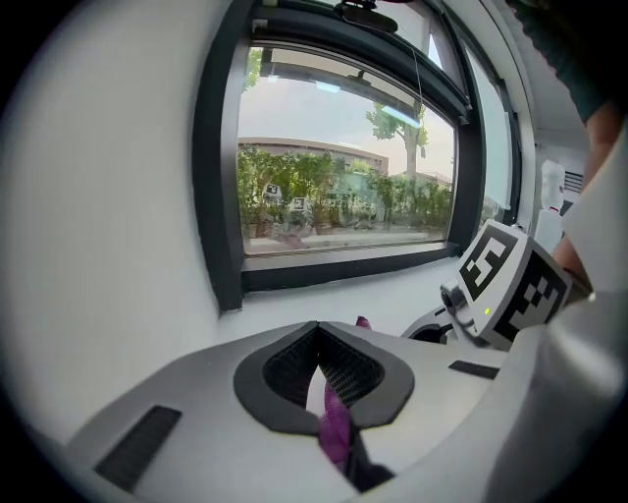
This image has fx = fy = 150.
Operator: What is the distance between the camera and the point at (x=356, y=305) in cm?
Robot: 28.6 cm
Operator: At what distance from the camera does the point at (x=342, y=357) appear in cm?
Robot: 7.2 cm
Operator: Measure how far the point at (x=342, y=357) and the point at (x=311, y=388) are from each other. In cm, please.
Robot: 12.6 cm
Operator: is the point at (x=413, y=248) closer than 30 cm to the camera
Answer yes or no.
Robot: no
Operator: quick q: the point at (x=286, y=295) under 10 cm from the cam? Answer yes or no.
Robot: no
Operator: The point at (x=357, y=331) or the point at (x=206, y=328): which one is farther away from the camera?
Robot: the point at (x=206, y=328)
